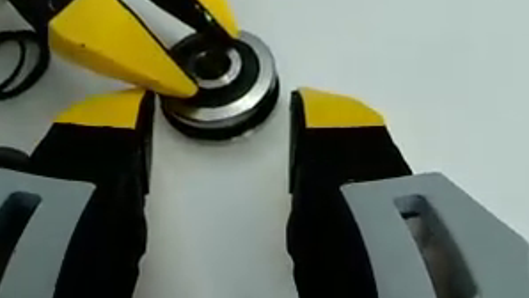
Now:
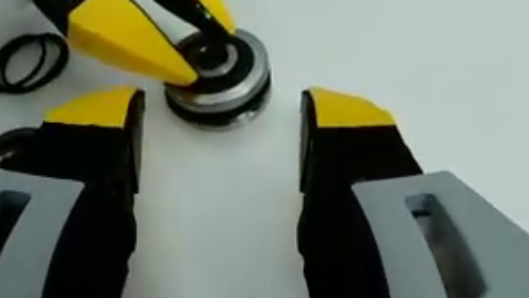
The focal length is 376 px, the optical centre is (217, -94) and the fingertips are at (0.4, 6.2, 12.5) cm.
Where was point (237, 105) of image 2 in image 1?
[241, 120]
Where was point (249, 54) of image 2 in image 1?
[254, 60]
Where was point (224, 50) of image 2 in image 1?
[226, 56]
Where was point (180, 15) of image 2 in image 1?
[176, 14]
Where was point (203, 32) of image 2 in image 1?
[202, 34]
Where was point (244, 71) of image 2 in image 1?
[248, 81]
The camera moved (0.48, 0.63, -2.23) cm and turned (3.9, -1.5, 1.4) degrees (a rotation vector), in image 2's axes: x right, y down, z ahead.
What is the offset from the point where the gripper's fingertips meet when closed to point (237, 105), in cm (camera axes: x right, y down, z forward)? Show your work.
Same point in image 1: (241, 120)
Lens distortion: too large to triangulate
Depth by eye ≈ 12.4 cm
Right of the camera ≈ 0.8 cm
Down from the camera ≈ 7.3 cm
From the fingertips = (right, down, depth) - fingertips = (0.8, 7.3, 12.4) - (0.4, 6.2, 12.5) = (0.4, 1.1, -0.1) cm
Between the fingers? maybe
